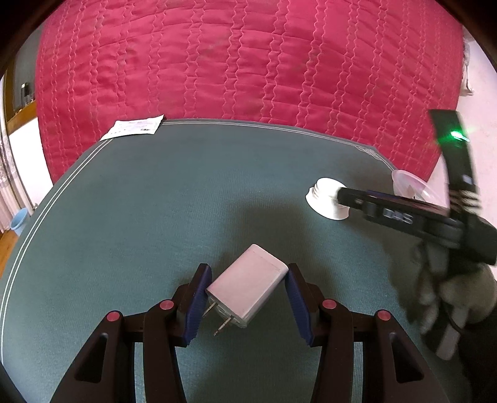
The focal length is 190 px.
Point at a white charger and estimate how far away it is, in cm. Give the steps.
Pixel: (248, 285)
Edge pixels: (220, 274), (262, 307)
Size in the image = sqrt((262 - 220)^2 + (307 - 274)^2) = 53 px
Real size: about 2.9 cm
Depth = focal length * real size / size in the image = 190 * 2.9 / 53 = 10.4 cm
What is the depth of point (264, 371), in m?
0.098
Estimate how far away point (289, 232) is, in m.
0.195
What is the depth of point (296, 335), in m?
0.119
